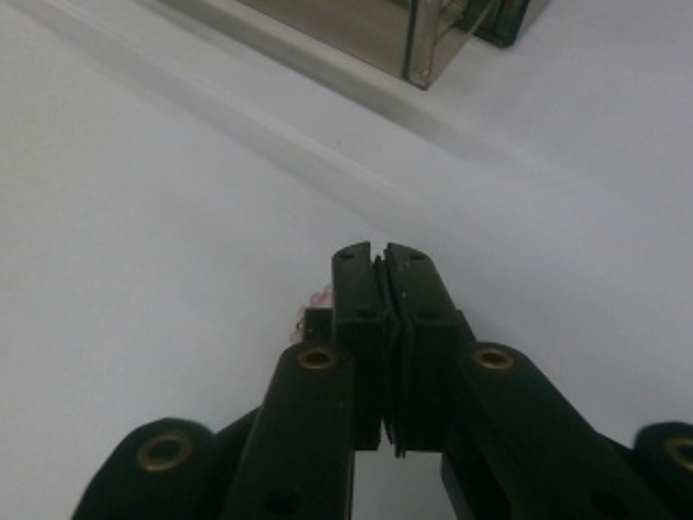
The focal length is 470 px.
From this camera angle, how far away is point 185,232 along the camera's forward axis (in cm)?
14.6

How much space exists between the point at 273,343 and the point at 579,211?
4.15 inches

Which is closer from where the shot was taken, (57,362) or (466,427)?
(466,427)

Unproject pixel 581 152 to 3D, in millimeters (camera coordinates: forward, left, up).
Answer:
(165, -81, 37)

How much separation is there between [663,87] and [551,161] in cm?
6.1

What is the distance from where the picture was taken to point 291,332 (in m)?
0.132

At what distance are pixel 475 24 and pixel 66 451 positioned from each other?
0.539 ft

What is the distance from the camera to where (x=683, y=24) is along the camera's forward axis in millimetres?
195

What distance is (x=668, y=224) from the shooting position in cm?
15.2

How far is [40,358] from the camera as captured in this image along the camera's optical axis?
0.127 meters

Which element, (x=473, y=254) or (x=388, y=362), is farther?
(x=473, y=254)

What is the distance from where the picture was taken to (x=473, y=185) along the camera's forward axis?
0.517 feet

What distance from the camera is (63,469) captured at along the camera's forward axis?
11.5 centimetres

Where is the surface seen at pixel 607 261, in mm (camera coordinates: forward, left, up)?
(146, -79, 0)

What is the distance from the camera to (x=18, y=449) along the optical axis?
4.58 inches

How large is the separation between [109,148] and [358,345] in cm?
12.9

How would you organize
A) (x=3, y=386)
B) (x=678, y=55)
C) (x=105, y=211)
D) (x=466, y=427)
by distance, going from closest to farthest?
(x=466, y=427), (x=3, y=386), (x=105, y=211), (x=678, y=55)

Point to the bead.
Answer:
(312, 315)
